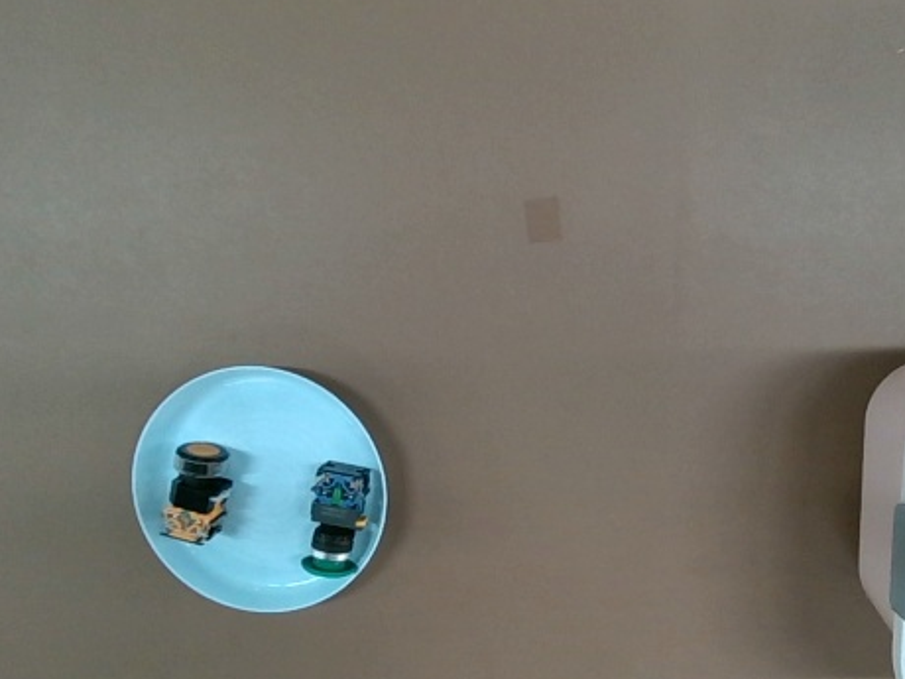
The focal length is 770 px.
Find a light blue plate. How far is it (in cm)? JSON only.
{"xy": [278, 420], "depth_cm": 55.4}
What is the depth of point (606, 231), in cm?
52.8
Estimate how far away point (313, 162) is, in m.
0.521
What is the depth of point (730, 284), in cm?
53.5
